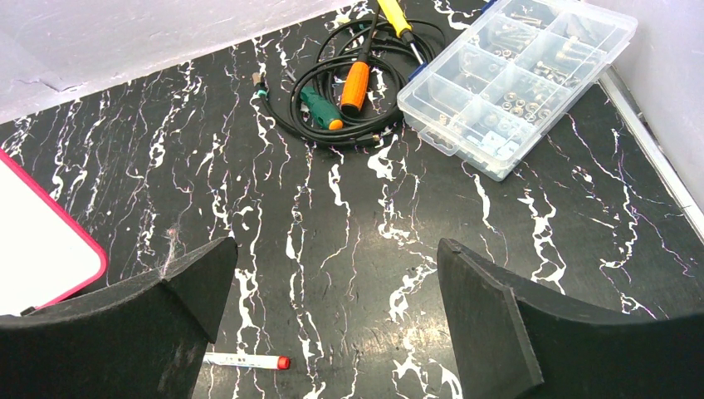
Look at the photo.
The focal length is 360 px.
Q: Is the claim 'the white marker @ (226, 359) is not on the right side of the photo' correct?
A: Yes
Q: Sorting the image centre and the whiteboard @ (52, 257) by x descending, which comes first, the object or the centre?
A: The centre
